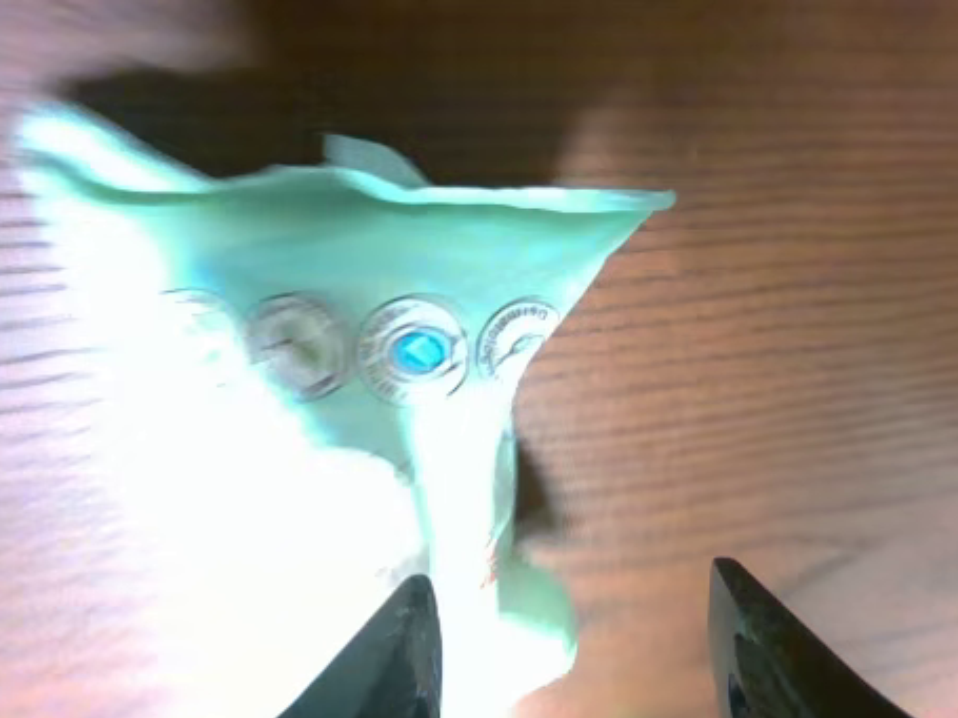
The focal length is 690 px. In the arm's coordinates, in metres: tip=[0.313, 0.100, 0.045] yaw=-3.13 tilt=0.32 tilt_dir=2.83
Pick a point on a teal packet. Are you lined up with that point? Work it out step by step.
Teal packet: at (363, 291)
Spot straight below the gripper: (477, 415)
Error right in the image: about -0.020 m
Error up in the image: about 0.038 m
Image right, in the arm's axes = (cos(yaw), sin(yaw)) = (cos(-3.13), sin(-3.13)) = (-1.000, -0.012)
Image up, in the arm's axes = (-sin(yaw), cos(yaw)) = (0.012, -1.000)
Move = error right * image right + error up * image up = -0.020 * (-1.000, -0.012) + 0.038 * (0.012, -1.000) = (0.020, -0.038) m
Goal = tip + move = (0.313, 0.100) + (0.020, -0.038) = (0.333, 0.062) m
Length of the move = sqrt(0.020^2 + (-0.038)^2) = 0.043 m
Lined up (within 0.02 m)? 0.043 >= 0.02, so no
